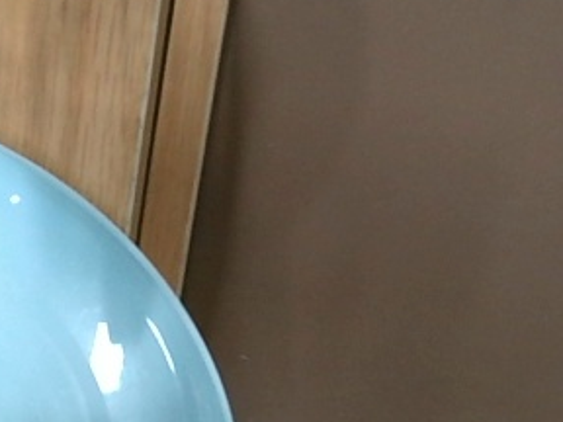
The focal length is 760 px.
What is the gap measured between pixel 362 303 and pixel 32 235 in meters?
0.223

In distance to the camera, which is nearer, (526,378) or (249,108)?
(249,108)

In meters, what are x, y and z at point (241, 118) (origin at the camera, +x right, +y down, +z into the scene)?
(-0.018, -0.041, 0.335)

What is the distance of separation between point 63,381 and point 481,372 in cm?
25.0

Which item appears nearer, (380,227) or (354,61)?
(354,61)

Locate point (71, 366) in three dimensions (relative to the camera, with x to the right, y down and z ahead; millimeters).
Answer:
(-47, 35, 169)

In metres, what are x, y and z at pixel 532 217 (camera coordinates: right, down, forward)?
(0.115, 0.003, 0.345)

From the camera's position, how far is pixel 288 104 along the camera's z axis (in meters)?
0.333

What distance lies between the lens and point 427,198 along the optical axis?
1.128 ft

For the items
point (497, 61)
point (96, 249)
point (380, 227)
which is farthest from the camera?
point (380, 227)

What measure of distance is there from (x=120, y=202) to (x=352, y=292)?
0.200m

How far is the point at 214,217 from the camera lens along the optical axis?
350 mm

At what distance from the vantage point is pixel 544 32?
320 millimetres

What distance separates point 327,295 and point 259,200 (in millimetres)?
57

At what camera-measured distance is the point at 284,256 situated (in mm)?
354

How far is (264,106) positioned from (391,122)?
5.6 centimetres

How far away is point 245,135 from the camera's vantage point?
33.8 centimetres

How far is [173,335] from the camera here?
16.4 cm

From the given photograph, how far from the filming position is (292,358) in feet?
1.214

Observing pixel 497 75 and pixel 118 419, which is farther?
pixel 497 75

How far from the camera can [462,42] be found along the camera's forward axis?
1.059ft

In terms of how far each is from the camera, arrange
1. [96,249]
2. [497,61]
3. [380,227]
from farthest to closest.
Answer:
[380,227]
[497,61]
[96,249]

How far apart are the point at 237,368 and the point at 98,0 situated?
0.244 meters
